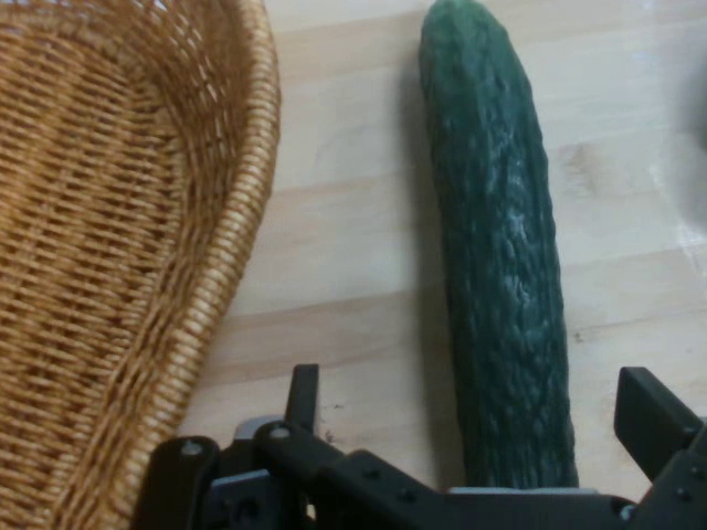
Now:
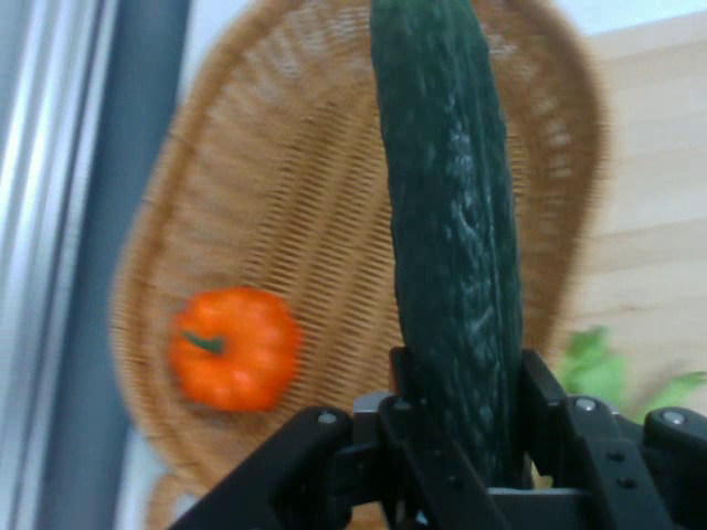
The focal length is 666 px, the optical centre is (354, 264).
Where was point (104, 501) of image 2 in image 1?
out of view
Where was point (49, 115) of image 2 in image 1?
out of view
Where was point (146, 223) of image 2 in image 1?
out of view
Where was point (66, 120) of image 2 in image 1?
out of view
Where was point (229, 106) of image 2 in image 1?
out of view
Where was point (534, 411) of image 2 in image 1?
on the gripper
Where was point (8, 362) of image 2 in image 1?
out of view
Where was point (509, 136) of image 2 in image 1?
[154, 135]
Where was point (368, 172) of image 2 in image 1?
out of view
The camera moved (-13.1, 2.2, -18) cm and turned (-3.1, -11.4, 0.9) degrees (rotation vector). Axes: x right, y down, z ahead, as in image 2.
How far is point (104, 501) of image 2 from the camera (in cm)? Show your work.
Same point in image 1: out of view, so can't triangulate
Estimated depth ~ 58.0 cm
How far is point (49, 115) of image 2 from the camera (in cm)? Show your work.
Same point in image 1: out of view, so can't triangulate
Estimated depth ~ 63.9 cm
